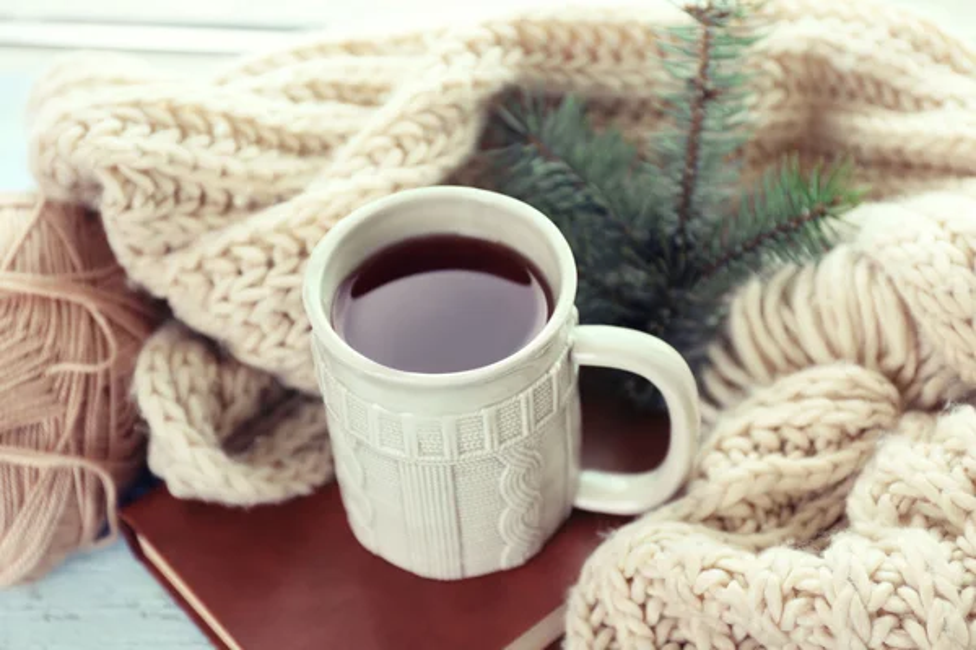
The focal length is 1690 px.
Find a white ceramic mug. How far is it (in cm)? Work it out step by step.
Position in the image: (483, 418)
Endpoints: (363, 207), (552, 532)
Size in the image = √((552 − 363)² + (532 − 207)²) = 376 px
Physical size ≈ 12.4 cm
Depth = focal length × physical size / size in the image = 1690 × 12.4 / 376 = 55.7 cm
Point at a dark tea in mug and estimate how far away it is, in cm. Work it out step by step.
Position in the image: (441, 304)
Endpoints: (332, 312), (552, 296)
Size in the image = √((552 − 332)² + (312 − 296)²) = 221 px
Physical size ≈ 7.5 cm
Depth = focal length × physical size / size in the image = 1690 × 7.5 / 221 = 57.4 cm
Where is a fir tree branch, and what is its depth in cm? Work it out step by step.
Position in the image: (779, 221)
Endpoints: (698, 277), (848, 176)
Size in the image = √((848 − 698)² + (277 − 176)²) = 181 px
Physical size ≈ 6.3 cm
Depth = focal length × physical size / size in the image = 1690 × 6.3 / 181 = 58.8 cm
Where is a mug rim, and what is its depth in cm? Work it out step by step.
Position in the image: (420, 195)
Endpoints: (303, 296), (573, 273)
Size in the image = √((573 − 303)² + (296 − 273)²) = 271 px
Physical size ≈ 8.7 cm
Depth = focal length × physical size / size in the image = 1690 × 8.7 / 271 = 54.3 cm
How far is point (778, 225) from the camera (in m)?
0.59
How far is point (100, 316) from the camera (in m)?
0.61
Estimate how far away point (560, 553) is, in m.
0.61
